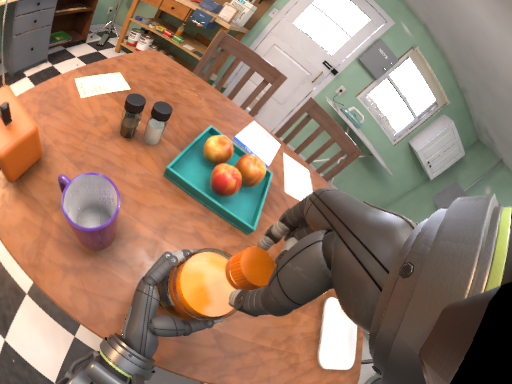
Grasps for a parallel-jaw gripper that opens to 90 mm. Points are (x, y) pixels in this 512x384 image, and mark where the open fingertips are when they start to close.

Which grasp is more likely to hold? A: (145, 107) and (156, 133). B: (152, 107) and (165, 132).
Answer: B

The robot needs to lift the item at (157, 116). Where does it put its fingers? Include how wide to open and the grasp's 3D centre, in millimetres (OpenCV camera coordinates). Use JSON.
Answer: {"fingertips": [[145, 114], [172, 123]], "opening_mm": 61, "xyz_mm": [-198, -149, 355]}

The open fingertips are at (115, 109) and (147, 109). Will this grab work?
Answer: Yes

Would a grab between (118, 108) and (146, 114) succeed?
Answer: Yes

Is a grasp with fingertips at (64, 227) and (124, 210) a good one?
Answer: Yes

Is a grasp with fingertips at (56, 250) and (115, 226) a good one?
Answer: No

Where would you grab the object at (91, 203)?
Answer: [[70, 233], [120, 223]]

